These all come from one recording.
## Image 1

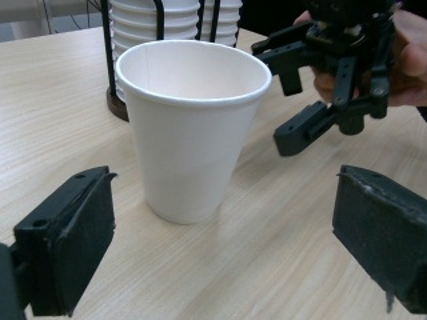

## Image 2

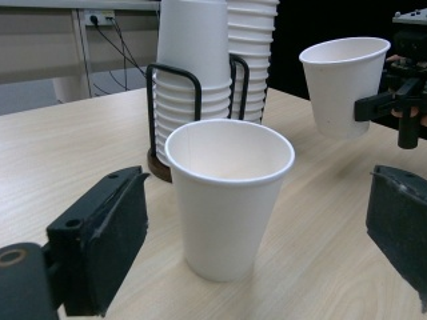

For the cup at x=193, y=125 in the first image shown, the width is 7.2 centimetres.
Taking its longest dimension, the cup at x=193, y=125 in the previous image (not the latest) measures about 11.1 centimetres.
